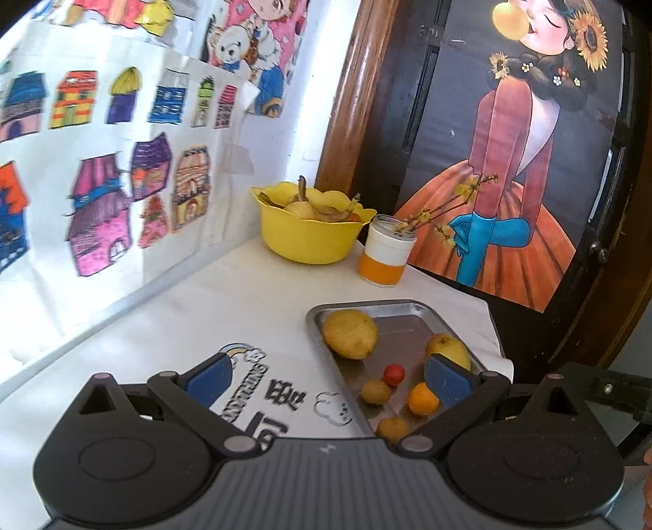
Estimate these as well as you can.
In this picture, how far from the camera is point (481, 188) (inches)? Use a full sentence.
The distance from the camera to point (481, 188) is 28.5 in.

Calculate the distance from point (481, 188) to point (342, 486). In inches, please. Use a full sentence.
Point (481, 188) and point (342, 486) are 33.4 in apart.

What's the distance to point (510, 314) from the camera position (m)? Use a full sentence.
Point (510, 314) sits 0.854 m from the camera.

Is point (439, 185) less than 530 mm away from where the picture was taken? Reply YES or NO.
NO

